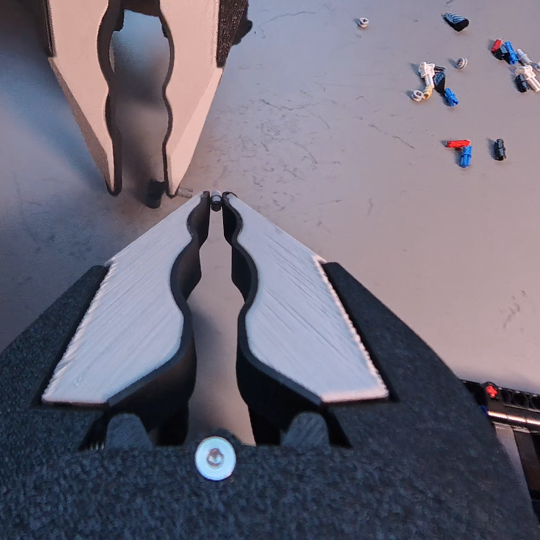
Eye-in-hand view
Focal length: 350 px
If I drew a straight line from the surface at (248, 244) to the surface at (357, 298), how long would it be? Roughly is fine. Approximately 3 cm.
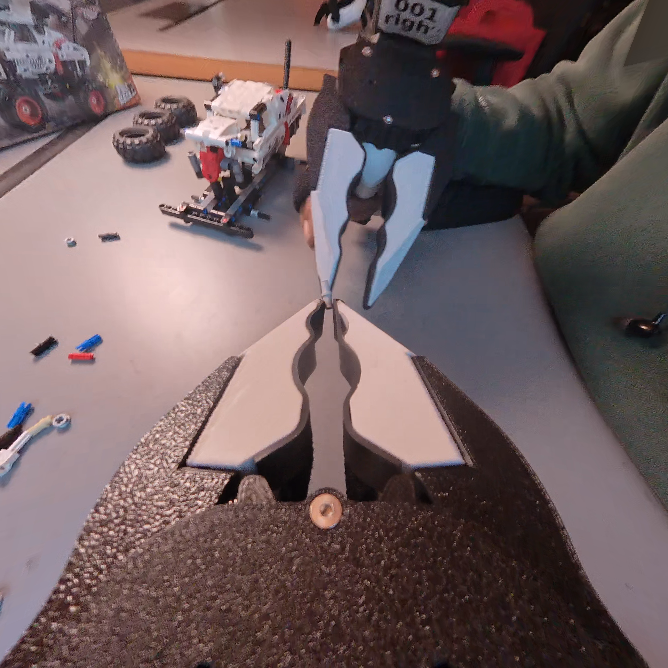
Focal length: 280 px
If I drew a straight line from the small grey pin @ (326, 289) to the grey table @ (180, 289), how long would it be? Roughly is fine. Approximately 15 cm.
